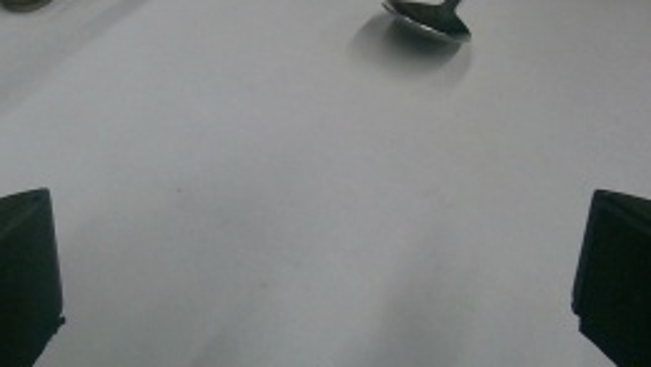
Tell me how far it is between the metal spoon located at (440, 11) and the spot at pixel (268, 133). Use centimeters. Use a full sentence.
A straight line from the metal spoon located at (440, 11) to the spot at pixel (268, 133) would be 9.8 cm long.

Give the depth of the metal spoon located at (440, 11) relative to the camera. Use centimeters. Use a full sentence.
The metal spoon located at (440, 11) lies at roughly 22.8 cm from the camera.

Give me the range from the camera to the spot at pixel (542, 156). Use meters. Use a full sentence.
The distance from the camera to the spot at pixel (542, 156) is 0.196 m.

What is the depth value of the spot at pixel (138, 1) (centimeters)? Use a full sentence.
The z-distance from the camera to the spot at pixel (138, 1) is 21.3 cm.

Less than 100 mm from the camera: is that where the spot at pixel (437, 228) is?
nope

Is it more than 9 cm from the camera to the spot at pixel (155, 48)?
yep

